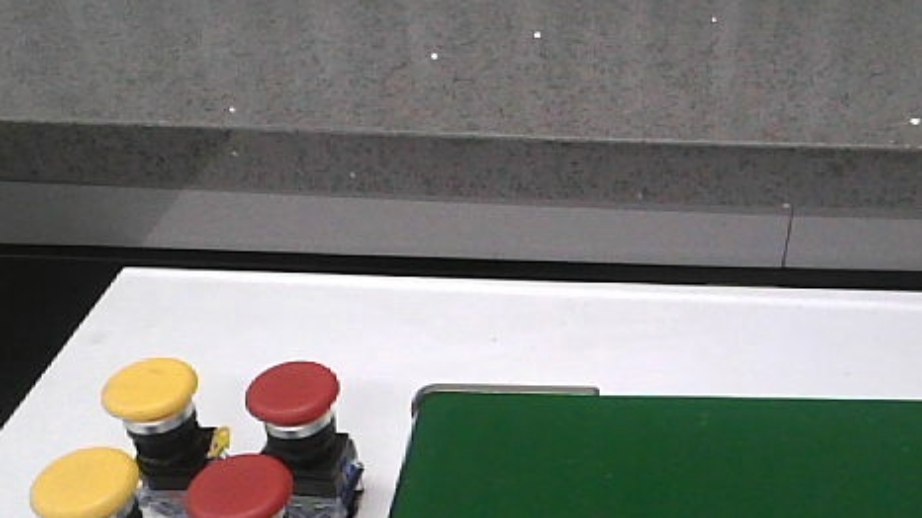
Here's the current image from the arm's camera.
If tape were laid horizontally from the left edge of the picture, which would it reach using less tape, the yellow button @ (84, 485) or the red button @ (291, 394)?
The yellow button
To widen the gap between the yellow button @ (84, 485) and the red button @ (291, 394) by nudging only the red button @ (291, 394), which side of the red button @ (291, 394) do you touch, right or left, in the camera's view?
Left
